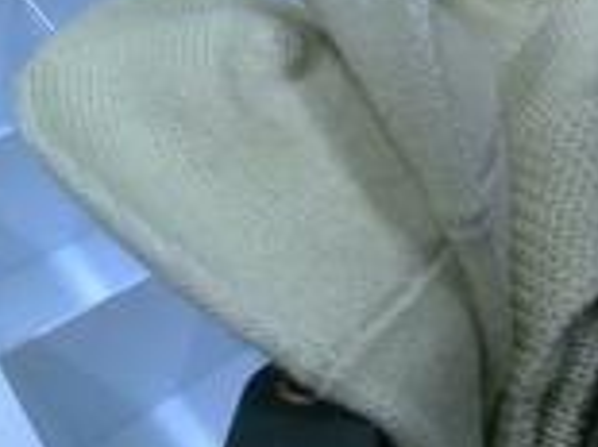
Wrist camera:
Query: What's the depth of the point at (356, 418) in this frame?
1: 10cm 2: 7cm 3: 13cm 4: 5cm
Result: 2
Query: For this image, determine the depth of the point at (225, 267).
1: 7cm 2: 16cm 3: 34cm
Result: 1
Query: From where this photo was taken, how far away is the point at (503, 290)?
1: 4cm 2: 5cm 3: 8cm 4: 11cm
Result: 3
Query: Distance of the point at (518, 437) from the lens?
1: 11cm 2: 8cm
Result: 2
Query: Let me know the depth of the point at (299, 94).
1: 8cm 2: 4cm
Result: 1
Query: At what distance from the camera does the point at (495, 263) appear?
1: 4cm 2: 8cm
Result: 2
